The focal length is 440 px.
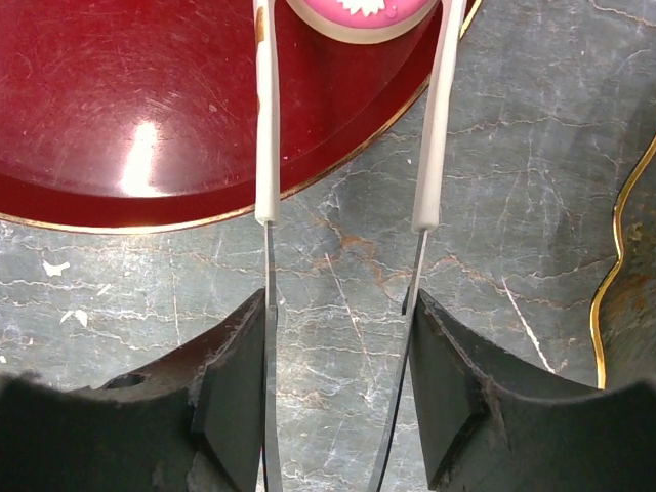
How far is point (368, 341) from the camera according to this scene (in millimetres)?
221

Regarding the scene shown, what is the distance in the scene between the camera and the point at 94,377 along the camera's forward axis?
0.707 feet

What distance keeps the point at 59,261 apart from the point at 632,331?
0.861 feet

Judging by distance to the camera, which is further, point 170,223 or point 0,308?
point 0,308

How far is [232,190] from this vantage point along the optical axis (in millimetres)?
189

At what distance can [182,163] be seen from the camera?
0.626 ft

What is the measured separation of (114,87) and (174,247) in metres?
0.070

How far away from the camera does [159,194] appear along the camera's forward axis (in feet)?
0.631

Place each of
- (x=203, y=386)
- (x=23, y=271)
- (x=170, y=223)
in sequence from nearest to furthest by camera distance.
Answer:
(x=203, y=386)
(x=170, y=223)
(x=23, y=271)

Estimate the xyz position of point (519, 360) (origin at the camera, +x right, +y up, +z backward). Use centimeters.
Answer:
(3.8, -2.3, -8.6)

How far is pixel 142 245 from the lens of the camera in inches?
7.97

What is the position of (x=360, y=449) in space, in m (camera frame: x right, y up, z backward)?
(0.017, -0.109, -0.235)

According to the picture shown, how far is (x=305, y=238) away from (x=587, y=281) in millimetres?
146

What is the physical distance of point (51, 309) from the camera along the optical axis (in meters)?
0.206

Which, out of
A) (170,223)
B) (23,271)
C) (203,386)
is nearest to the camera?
(203,386)

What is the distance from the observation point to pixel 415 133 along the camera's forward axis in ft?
0.652

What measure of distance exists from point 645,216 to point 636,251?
1.5 cm

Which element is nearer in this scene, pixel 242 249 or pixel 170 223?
pixel 170 223

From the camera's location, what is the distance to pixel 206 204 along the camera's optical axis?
18.3 centimetres

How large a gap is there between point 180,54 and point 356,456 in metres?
0.212

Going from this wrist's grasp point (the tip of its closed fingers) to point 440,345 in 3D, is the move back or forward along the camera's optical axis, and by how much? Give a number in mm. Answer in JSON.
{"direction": "back", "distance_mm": 54}

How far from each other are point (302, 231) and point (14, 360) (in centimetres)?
14.7

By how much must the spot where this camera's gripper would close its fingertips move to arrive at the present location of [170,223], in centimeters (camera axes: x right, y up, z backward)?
(-6.6, 2.6, -2.5)

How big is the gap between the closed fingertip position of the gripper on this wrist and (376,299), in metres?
0.070

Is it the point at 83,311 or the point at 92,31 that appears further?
the point at 83,311

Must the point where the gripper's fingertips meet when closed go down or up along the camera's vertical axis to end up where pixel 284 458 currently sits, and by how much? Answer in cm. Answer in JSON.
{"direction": "down", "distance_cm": 9.5}

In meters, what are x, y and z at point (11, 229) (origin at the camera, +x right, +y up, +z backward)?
(-0.137, 0.007, -0.197)
